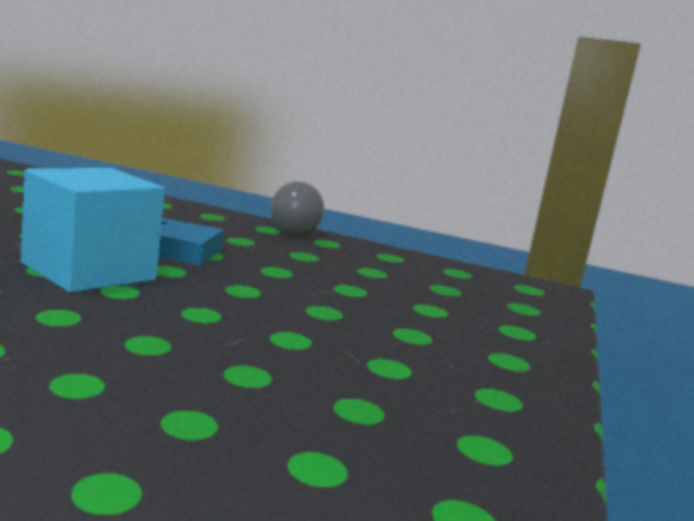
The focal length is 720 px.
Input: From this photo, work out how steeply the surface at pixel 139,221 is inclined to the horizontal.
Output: 90 degrees
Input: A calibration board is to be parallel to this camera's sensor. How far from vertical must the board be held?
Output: 15 degrees
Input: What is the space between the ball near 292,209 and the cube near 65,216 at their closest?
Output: 14.9 cm
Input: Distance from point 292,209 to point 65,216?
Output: 21.0 cm
